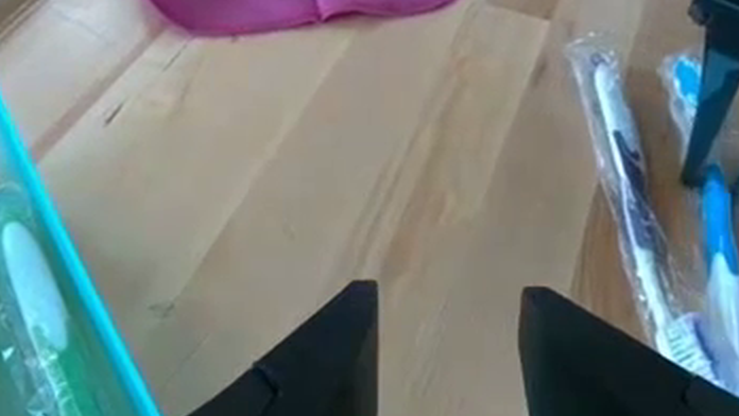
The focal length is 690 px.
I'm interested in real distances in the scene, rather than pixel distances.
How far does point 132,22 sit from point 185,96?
6.5cm

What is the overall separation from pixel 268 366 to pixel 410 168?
8.84 inches

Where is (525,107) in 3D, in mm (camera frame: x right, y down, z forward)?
(74, -48, 323)

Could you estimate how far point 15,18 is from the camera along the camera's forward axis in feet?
1.150

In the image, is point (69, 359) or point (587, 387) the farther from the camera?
point (69, 359)

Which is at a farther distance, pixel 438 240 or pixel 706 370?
pixel 438 240

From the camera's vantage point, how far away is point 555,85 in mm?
333

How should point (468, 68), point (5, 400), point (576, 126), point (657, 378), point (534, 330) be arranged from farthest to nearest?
point (468, 68)
point (576, 126)
point (5, 400)
point (534, 330)
point (657, 378)

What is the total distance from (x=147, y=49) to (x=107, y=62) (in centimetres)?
2.0

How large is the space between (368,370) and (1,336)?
195 millimetres

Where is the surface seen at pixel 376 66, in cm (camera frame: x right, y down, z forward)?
(0.4, -6.9, 33.7)

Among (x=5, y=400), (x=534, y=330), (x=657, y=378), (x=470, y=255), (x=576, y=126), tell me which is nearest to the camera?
(x=657, y=378)

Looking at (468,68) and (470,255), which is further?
(468,68)

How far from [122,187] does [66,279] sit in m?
0.049

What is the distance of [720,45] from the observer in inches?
10.50

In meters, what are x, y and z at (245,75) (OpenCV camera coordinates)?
(-0.059, -0.063, 0.330)

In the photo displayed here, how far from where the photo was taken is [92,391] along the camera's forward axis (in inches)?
8.93

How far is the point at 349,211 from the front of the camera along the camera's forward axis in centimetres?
28.2

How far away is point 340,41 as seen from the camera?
0.349m

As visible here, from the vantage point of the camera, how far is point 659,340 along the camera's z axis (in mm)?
246

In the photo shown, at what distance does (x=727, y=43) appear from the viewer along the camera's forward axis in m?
0.265

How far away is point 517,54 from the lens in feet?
1.140
